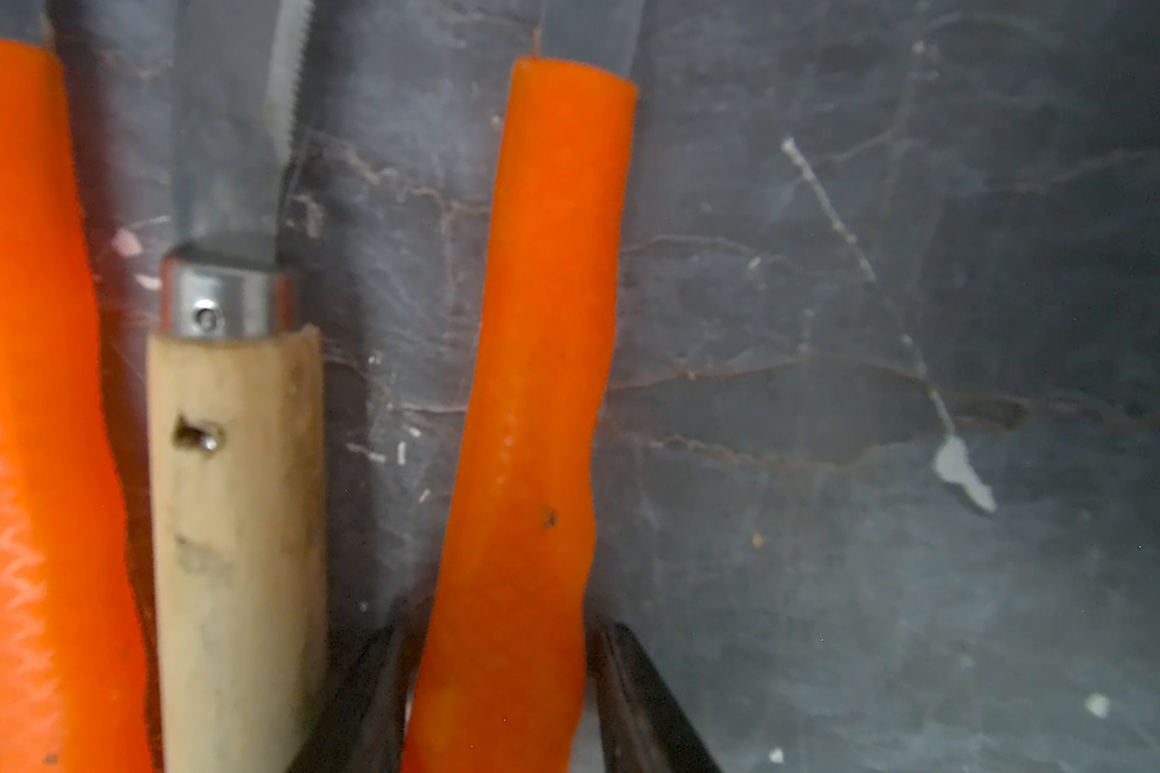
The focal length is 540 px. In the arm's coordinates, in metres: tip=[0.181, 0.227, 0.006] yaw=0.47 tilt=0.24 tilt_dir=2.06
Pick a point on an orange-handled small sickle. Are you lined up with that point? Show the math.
Orange-handled small sickle: pixel (499, 682)
Spot straight below the gripper: (508, 656)
Offset right in the picture ≈ -0.001 m
Offset up in the picture ≈ 0.009 m (as if seen from straight overhead; perspective puts the point's pixel below the landing spot)
Picture right, in the arm's axes = (cos(yaw), sin(yaw)) = (cos(0.47), sin(0.47)) = (0.892, 0.453)
Picture up, in the arm's axes = (-sin(yaw), cos(yaw)) = (-0.453, 0.892)
Move = offset right × picture right + offset up × picture up = -0.001 × (0.892, 0.453) + 0.009 × (-0.453, 0.892) = (-0.005, 0.008) m
Goal = tip + move = (0.181, 0.227) + (-0.005, 0.008) = (0.176, 0.235) m
Distance to move = √((-0.005)² + 0.008²) = 0.009 m
Lined up (within 0.02 m)? 0.009 < 0.02, so yes
